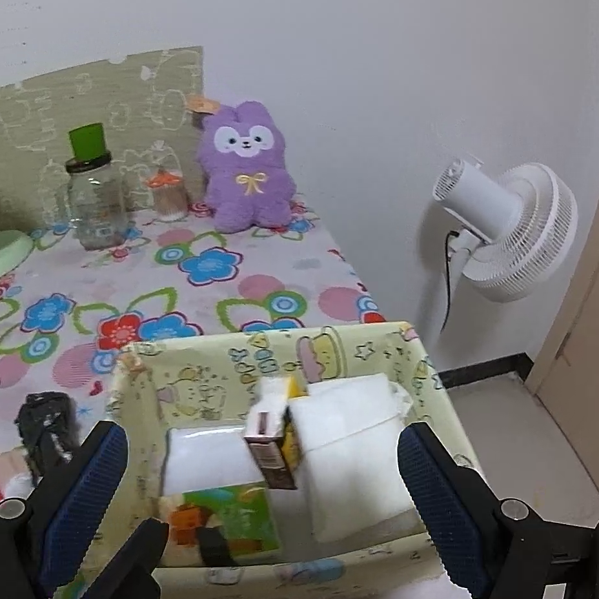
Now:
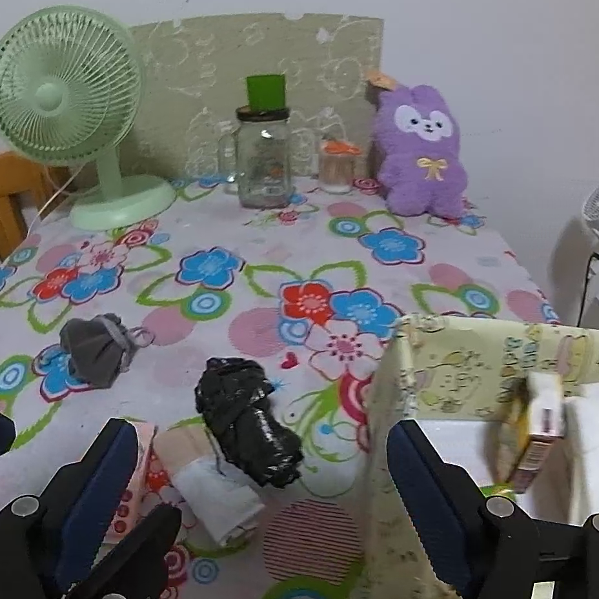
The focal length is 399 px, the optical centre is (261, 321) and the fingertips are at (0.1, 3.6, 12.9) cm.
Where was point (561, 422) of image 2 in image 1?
[280, 423]
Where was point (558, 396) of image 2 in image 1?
[283, 398]
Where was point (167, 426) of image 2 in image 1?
[1, 453]
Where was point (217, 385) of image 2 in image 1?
[27, 417]
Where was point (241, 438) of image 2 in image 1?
[44, 457]
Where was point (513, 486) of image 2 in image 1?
[270, 483]
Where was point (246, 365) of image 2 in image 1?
[54, 397]
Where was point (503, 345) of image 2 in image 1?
[228, 356]
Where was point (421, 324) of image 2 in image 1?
[141, 350]
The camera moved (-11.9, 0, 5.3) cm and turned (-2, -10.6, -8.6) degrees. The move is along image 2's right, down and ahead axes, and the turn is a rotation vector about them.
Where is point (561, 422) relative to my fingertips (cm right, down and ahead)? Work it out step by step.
In image 1: (280, 423)
Lens distortion: too large to triangulate
Depth by eye: about 16.5 cm
Right of the camera: about 16.3 cm
Down from the camera: about 5.5 cm
From the fingertips = (right, down, depth) - fingertips = (16.3, 5.5, 16.5) - (0.1, 3.6, 12.9) = (16.2, 1.9, 3.6) cm
Between the fingers? no
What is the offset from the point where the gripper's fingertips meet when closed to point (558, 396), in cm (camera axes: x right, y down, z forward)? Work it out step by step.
In image 1: (283, 398)
Lens distortion: too large to triangulate
Depth by eye: about 17.7 cm
Right of the camera: about 16.9 cm
Down from the camera: about 4.3 cm
From the fingertips = (right, down, depth) - fingertips = (16.9, 4.3, 17.7) - (0.1, 3.6, 12.9) = (16.8, 0.7, 4.8) cm
Between the fingers? no
